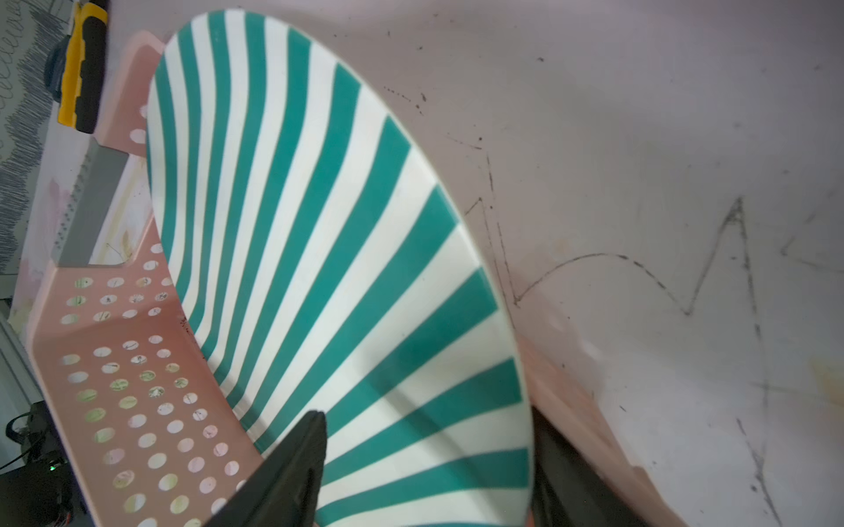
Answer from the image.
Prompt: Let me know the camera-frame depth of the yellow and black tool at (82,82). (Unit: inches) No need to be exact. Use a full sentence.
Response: The distance from the camera to the yellow and black tool at (82,82) comes out to 13 inches.

